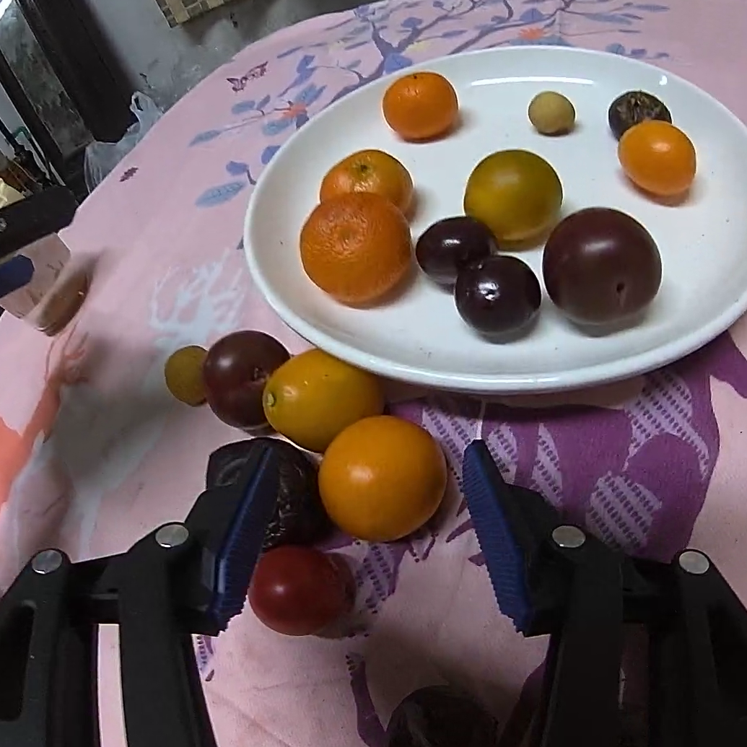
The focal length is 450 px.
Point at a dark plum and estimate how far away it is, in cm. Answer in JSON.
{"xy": [244, 378], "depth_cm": 15.7}
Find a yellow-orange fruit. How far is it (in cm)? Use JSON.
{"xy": [321, 400], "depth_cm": 13.9}
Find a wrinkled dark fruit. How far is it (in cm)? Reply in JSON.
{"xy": [294, 497], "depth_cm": 13.4}
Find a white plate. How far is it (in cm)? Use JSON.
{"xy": [724, 309], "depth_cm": 10.1}
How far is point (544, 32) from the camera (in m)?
0.31
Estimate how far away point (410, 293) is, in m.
0.18
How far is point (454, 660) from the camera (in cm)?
10.5
